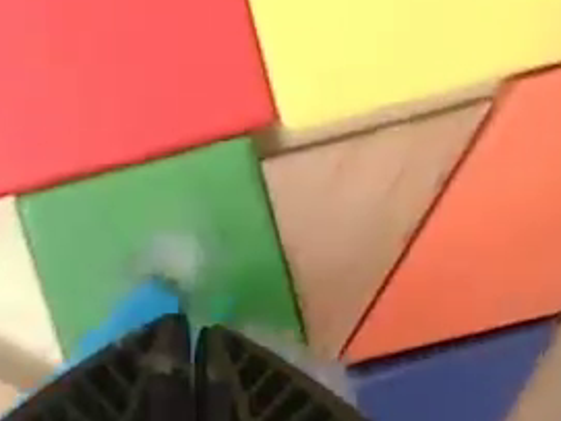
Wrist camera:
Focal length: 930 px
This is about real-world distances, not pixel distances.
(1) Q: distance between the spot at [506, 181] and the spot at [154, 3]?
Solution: around 57 mm
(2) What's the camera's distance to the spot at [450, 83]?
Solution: around 135 mm
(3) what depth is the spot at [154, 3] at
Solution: around 131 mm
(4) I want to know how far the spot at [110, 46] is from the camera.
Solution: around 132 mm
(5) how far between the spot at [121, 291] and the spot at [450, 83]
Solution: around 57 mm
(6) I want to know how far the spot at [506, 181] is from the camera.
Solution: around 138 mm
